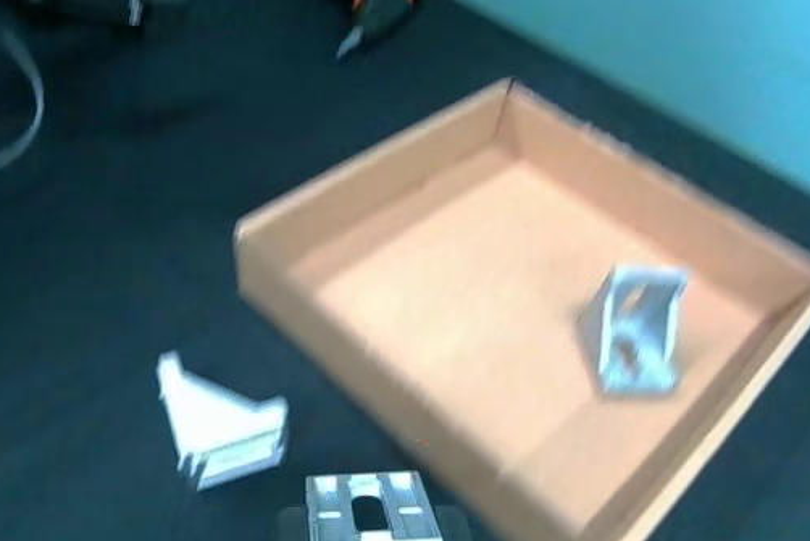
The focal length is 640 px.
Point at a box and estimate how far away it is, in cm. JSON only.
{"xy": [431, 268], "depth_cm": 33.0}
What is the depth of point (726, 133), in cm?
68.0
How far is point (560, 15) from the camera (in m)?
0.76
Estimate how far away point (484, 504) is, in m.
0.24
